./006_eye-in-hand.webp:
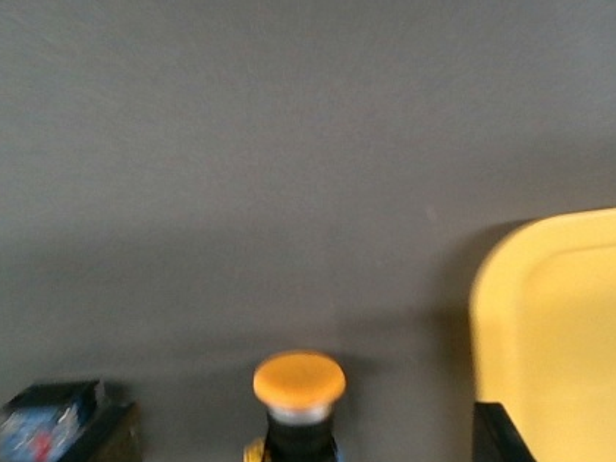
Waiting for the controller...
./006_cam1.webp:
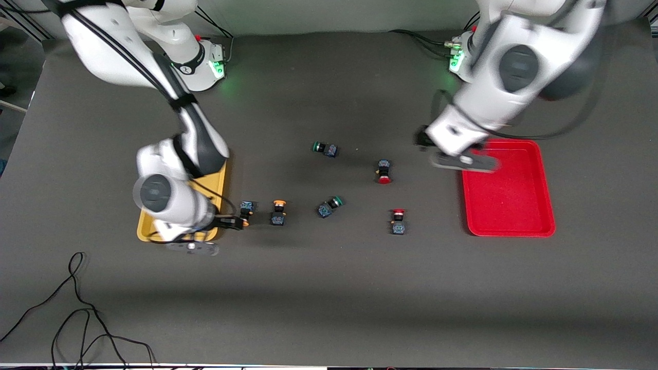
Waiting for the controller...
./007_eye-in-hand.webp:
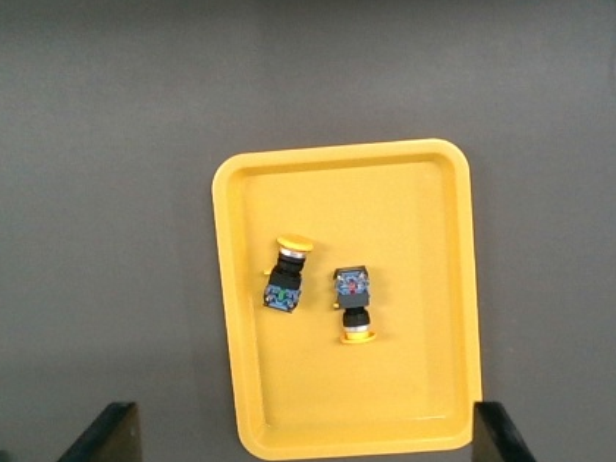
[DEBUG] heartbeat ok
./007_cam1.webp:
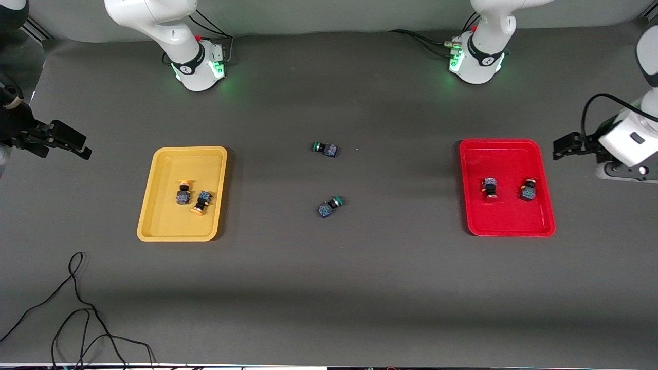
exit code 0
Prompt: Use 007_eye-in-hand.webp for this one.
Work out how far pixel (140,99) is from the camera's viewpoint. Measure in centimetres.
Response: 62.1

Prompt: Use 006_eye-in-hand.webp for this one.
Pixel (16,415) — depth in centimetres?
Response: 24.4

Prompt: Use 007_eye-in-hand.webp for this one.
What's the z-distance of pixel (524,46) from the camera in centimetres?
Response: 57.9

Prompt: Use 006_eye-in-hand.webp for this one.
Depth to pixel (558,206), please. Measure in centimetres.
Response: 24.0

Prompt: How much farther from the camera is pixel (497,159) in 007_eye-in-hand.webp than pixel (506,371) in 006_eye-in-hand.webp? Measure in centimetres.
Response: 37.1

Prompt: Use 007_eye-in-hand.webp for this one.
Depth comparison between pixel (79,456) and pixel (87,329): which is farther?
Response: pixel (87,329)

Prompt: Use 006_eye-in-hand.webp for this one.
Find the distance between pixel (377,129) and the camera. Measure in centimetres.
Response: 23.7

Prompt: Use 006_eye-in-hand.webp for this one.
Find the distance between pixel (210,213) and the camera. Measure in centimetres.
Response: 24.9

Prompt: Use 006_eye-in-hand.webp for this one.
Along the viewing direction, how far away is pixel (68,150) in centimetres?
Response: 24.5

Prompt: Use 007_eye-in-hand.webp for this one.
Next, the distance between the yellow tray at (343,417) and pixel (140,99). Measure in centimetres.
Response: 41.8

